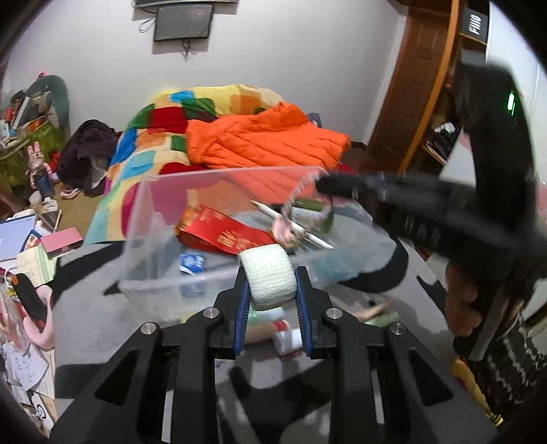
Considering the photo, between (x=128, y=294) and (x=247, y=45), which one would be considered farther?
(x=247, y=45)

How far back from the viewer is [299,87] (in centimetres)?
159.0

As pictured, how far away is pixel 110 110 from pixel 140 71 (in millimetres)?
377

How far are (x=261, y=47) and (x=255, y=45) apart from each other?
53 millimetres

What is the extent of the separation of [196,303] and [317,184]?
0.459 ft

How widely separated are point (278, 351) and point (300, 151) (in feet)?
1.625

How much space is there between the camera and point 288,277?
106 mm

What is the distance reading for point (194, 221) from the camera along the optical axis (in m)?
0.241

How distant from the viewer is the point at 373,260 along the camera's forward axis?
0.278 meters

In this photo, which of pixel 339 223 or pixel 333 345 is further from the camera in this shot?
pixel 339 223

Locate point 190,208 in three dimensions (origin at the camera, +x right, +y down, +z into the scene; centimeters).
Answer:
(-10.7, -1.5, 25.7)

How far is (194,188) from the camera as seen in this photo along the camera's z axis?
258mm

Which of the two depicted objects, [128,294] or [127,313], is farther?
[127,313]

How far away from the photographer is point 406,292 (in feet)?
0.783

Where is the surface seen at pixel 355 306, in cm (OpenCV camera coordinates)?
(9.4, 10.0, 21.5)

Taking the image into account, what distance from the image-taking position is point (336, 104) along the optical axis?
1.840 m

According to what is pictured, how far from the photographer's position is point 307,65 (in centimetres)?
143.9

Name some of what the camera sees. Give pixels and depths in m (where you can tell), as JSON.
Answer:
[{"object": "red packet", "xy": [219, 232], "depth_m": 0.250}, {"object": "small blue box", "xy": [192, 263], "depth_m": 0.216}, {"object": "white pen", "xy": [294, 226], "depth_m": 0.279}, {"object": "white bandage roll", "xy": [270, 276], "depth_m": 0.104}, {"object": "clear plastic bin", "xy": [191, 285]}, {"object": "orange padded jacket", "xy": [266, 140], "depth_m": 0.552}]
